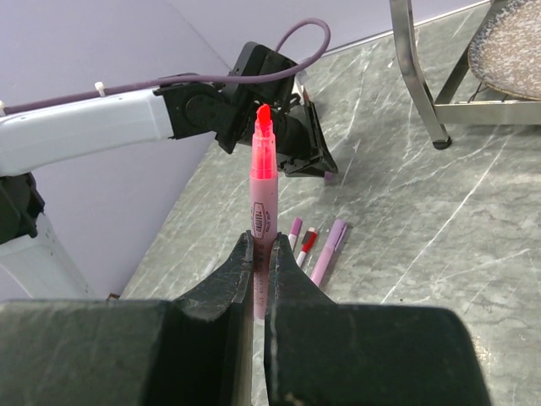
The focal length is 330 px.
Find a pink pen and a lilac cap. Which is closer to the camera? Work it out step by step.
Pink pen: at (264, 173), depth ≈ 12.1 cm
Lilac cap: at (339, 228), depth ≈ 46.4 cm
Compare the depths: 12.1 < 46.4
Closer: pink pen
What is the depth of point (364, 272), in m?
0.423
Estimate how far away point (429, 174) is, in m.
0.442
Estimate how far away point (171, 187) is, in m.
0.901
